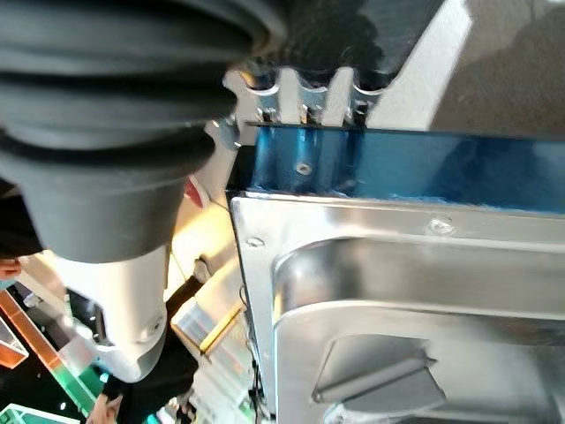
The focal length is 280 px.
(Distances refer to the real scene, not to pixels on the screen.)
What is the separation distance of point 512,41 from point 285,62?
0.643 m

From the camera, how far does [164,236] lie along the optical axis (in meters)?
0.113

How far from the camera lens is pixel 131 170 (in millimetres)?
68

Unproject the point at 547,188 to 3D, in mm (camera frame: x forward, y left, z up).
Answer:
(85, -86, 11)

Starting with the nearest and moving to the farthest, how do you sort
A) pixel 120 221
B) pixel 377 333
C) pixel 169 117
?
pixel 169 117 → pixel 120 221 → pixel 377 333

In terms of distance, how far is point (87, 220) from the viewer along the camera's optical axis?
0.268 ft

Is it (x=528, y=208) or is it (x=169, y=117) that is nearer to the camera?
(x=169, y=117)

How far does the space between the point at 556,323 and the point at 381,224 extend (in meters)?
0.057

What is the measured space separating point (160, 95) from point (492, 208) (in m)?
0.108

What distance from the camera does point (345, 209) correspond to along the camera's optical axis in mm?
99

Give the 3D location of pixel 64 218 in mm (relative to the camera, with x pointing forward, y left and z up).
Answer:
(81, 59, 2)

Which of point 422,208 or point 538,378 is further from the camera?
point 538,378

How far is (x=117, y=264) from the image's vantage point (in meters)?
0.104

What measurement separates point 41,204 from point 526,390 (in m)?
0.321

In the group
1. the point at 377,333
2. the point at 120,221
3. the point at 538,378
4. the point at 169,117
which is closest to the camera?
the point at 169,117

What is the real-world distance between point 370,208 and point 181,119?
0.070 metres

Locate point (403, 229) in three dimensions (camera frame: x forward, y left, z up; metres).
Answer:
(0.083, -0.040, -0.001)

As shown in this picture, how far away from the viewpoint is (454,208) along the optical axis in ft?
0.319

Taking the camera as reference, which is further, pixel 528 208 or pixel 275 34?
pixel 528 208

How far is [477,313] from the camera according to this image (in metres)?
0.075

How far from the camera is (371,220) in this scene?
8.5 centimetres

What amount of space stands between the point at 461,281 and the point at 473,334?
0.046 metres

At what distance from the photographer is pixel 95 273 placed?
0.105 meters
